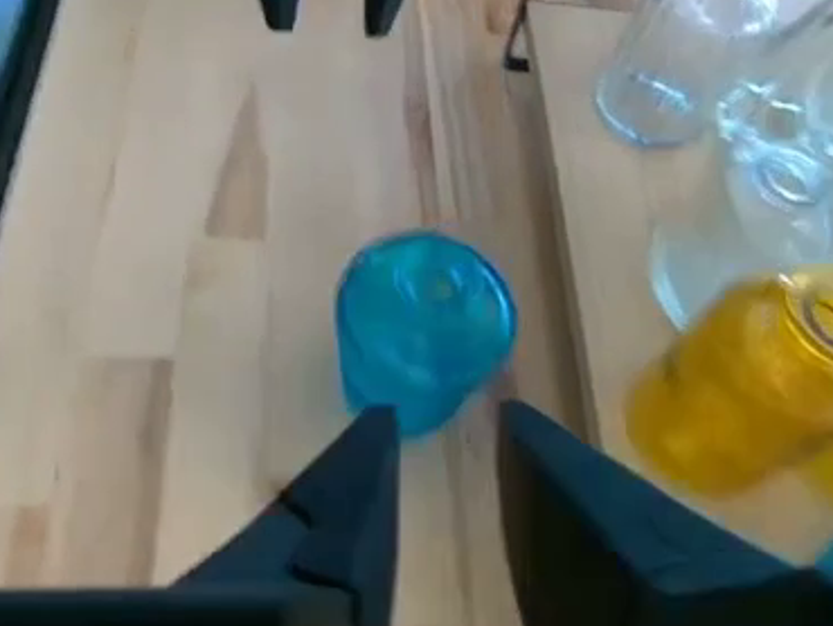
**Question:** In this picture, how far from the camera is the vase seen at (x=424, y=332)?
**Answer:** about 27.2 cm

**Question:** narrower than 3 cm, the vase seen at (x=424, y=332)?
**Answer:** no

